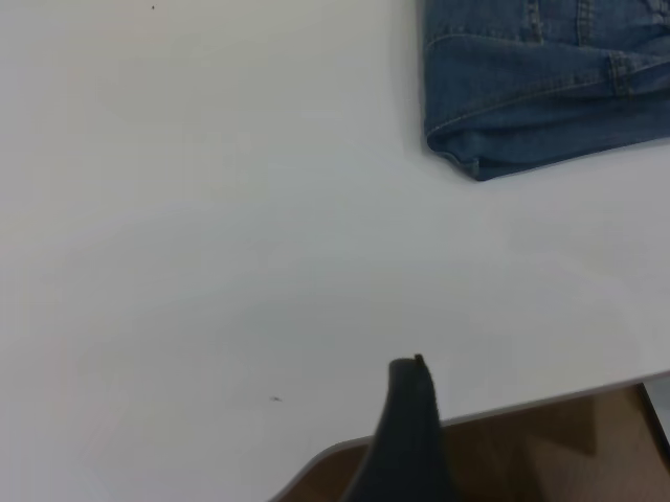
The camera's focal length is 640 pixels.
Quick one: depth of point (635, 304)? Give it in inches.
The distance between the lens and point (635, 304) is 16.7 in.

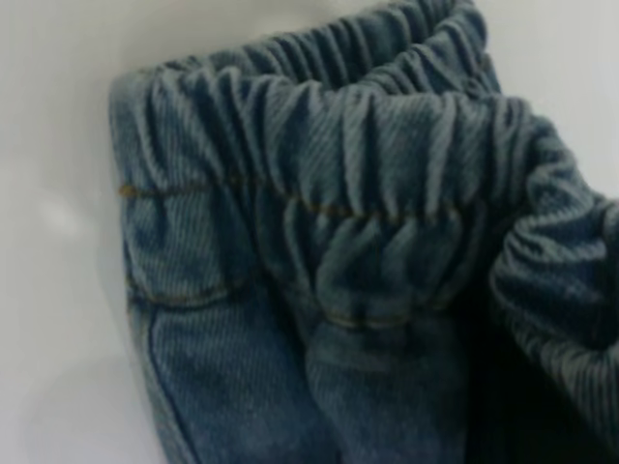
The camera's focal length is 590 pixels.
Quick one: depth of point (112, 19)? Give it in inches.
The distance between the lens and point (112, 19) is 4.4 in.

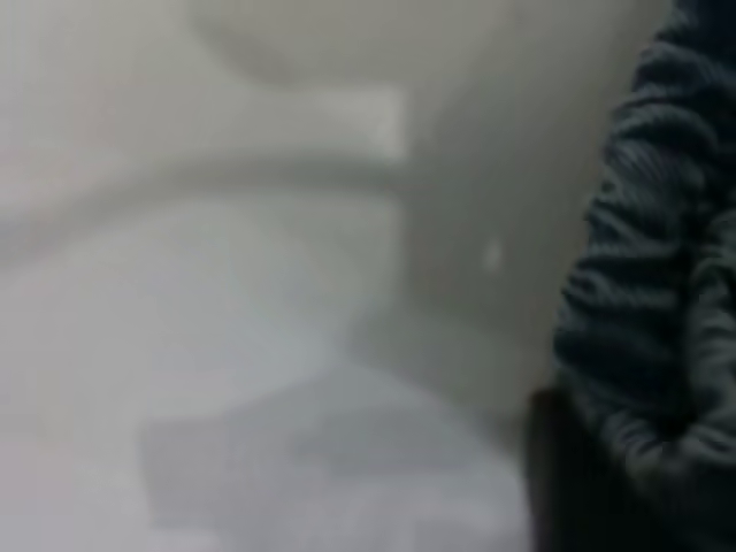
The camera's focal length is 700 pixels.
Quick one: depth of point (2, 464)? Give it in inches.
The distance between the lens and point (2, 464) is 4.3 in.

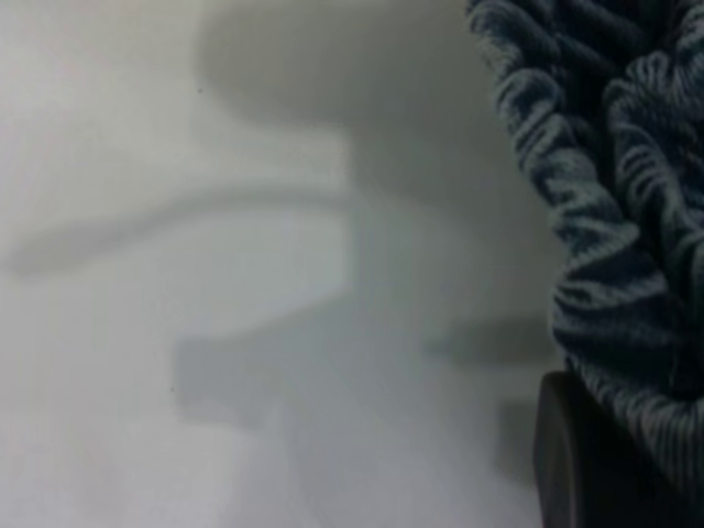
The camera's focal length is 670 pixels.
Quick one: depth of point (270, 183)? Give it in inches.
The distance between the lens and point (270, 183) is 5.5 in.

